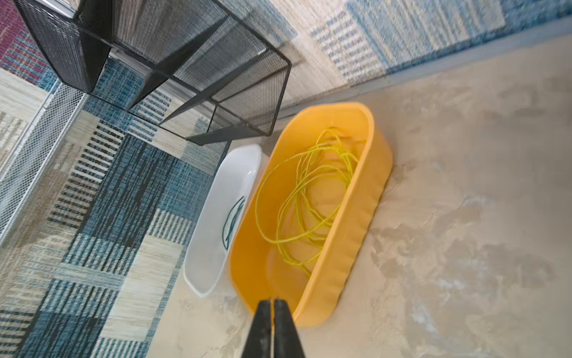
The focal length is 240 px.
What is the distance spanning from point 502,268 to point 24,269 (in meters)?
0.803

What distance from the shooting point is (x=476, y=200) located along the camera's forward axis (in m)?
0.216

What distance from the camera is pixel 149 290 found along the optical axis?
0.654 metres

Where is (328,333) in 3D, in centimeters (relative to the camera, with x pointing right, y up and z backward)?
(4.5, -15.4, -26.4)

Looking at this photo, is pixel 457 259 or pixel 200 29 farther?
pixel 200 29

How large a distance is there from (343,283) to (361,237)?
4.9cm

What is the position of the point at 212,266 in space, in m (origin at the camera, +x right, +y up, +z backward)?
(-0.141, -0.156, -0.458)

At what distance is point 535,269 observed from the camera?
0.176 meters

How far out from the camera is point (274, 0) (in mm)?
335

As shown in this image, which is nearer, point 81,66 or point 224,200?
point 81,66

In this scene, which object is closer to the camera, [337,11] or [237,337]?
[337,11]

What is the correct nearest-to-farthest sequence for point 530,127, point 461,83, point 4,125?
1. point 530,127
2. point 461,83
3. point 4,125

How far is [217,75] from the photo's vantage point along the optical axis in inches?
21.41

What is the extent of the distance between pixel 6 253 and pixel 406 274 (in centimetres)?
74.8

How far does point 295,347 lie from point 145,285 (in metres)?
0.732

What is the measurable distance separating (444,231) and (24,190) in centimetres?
70.9

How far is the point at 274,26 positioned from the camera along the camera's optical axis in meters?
0.376

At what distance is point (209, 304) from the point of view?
1.506 feet

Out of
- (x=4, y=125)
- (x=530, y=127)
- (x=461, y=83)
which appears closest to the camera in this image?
(x=530, y=127)

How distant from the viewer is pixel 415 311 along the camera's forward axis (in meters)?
0.216

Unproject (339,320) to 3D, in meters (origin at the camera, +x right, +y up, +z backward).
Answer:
(0.055, -0.139, -0.261)

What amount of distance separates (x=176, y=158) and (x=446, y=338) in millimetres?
679

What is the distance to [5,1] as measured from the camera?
0.471 meters
